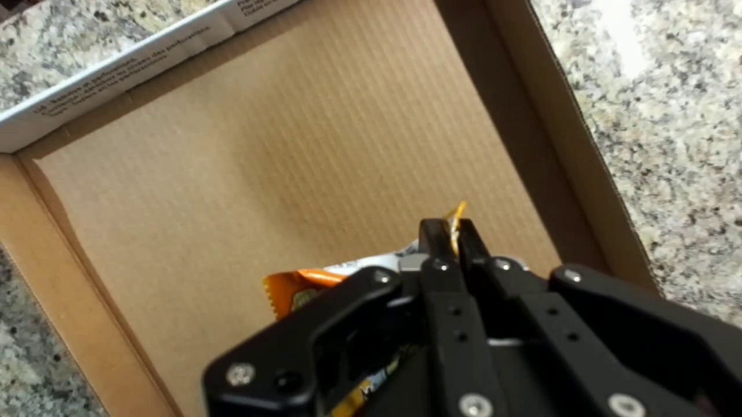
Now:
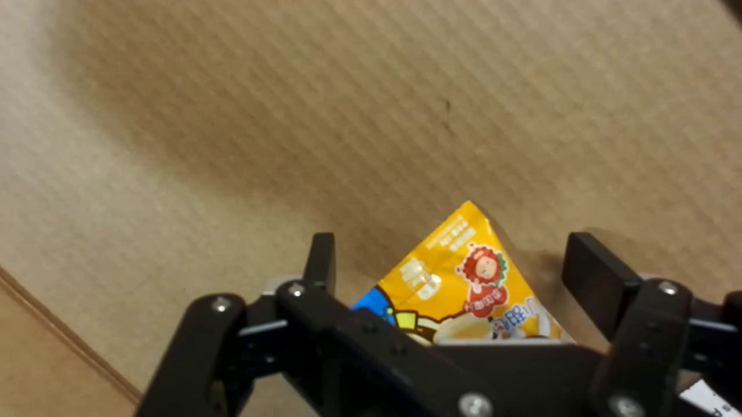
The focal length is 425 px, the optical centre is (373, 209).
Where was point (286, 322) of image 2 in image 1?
on the gripper
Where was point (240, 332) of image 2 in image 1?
on the gripper
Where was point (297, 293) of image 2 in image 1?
on the gripper
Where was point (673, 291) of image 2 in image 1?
on the gripper
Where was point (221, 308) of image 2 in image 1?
on the gripper
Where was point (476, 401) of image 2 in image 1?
on the gripper
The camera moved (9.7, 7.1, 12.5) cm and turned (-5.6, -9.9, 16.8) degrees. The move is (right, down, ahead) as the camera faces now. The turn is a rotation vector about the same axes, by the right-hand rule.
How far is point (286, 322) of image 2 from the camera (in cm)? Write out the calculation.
Same point in image 1: it moves with the camera, so can't triangulate
Depth by eye ~ 10.9 cm
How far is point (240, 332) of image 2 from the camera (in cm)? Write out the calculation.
Same point in image 1: it moves with the camera, so can't triangulate
Depth by eye ~ 10.3 cm
